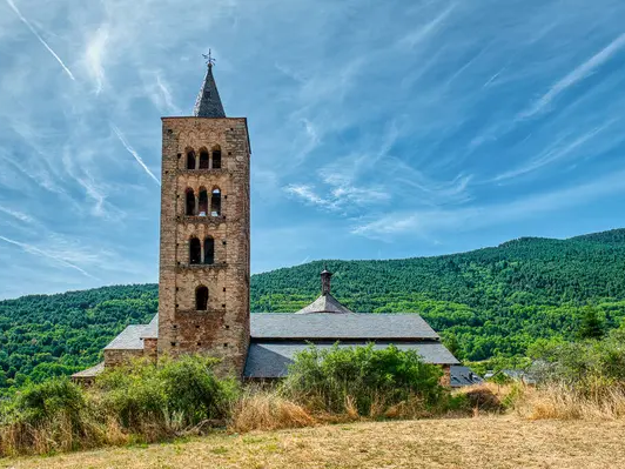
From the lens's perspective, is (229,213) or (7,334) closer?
(229,213)

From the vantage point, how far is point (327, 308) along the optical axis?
34.6 meters

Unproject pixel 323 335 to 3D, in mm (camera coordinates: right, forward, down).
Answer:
(546, 25372, 5029)

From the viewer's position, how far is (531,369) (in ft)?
44.5

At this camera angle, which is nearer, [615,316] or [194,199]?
[194,199]

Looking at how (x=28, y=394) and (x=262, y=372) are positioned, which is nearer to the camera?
(x=28, y=394)

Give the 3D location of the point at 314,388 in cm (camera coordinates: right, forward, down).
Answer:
(4, 1222, 369)

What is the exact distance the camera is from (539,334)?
224 ft

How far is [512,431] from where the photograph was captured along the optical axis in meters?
8.89

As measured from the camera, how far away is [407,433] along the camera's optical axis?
9.13 meters

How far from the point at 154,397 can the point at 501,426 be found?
687 cm

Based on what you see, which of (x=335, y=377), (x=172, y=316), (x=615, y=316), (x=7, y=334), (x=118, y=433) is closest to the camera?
(x=118, y=433)

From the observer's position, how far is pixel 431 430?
936cm

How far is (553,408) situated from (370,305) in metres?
68.5

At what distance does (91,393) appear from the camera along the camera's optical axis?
432 inches

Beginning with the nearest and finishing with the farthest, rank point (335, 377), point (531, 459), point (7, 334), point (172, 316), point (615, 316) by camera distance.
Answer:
point (531, 459) < point (335, 377) < point (172, 316) < point (7, 334) < point (615, 316)

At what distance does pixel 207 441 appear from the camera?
9.14m

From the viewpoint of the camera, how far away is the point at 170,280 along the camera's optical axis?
846 inches

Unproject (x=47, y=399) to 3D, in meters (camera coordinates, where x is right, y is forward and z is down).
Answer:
(-5.20, 9.85, 3.23)

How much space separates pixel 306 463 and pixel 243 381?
47.6 ft

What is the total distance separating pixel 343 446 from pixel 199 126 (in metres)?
17.9

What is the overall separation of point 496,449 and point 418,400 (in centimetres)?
496

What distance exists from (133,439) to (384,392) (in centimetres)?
591
